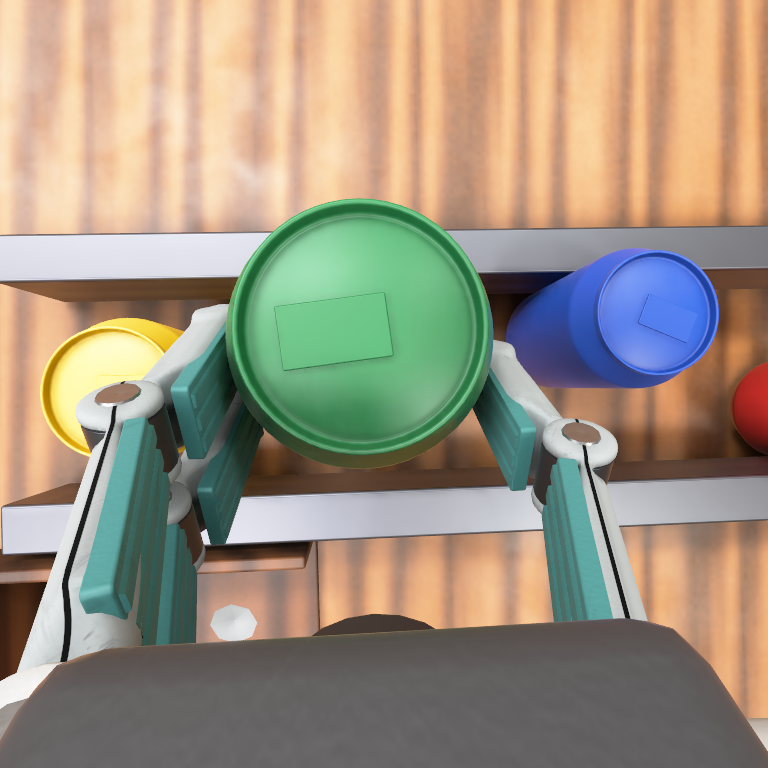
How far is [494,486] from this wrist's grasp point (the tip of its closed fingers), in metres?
0.16

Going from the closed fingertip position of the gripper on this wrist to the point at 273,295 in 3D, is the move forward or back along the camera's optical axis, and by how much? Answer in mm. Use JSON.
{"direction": "back", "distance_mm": 31}

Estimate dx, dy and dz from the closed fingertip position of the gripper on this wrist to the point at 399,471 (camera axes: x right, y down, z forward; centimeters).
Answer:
(1.7, 5.5, 18.2)

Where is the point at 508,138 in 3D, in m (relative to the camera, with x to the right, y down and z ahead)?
(0.086, -0.169, 0.325)

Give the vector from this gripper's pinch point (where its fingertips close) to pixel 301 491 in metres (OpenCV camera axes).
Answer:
(-0.040, 0.056, 0.129)

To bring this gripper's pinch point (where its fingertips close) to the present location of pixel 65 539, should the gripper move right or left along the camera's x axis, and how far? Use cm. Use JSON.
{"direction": "left", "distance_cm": 3.7}

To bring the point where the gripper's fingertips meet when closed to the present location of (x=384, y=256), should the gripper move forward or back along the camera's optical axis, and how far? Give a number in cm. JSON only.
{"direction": "back", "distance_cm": 3.0}

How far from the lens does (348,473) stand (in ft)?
1.02

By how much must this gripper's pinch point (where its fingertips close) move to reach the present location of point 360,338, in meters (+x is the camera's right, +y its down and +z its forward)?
(0.001, -0.013, -0.031)

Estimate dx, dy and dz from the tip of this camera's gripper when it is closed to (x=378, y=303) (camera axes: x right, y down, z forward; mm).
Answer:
(5, -21, -31)

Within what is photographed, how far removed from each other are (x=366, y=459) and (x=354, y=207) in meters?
0.06

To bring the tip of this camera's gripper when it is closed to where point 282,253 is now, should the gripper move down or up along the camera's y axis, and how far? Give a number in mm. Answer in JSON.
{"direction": "up", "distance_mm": 32}

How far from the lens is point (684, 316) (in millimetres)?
207

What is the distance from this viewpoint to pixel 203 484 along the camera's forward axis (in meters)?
0.11

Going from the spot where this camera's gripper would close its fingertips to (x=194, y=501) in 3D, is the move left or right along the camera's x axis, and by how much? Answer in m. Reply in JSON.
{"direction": "left", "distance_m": 0.039}

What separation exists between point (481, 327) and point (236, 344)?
0.05 meters

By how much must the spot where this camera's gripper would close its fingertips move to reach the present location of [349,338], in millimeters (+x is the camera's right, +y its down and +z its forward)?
(-1, -13, -31)

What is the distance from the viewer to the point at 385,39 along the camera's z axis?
0.32 metres

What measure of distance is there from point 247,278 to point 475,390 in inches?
2.23

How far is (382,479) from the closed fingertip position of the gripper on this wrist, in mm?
166
